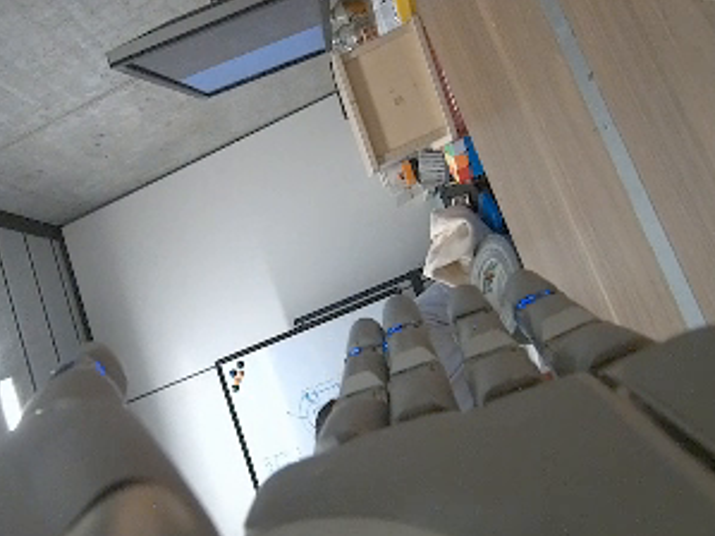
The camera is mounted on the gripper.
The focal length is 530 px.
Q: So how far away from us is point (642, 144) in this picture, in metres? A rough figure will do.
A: 0.29
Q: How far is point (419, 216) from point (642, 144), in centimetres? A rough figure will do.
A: 217
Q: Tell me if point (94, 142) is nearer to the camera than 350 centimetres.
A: yes
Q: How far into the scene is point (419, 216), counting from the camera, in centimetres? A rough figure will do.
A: 245
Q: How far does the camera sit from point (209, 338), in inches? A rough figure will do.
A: 95
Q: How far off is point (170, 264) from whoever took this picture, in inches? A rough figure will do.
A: 97
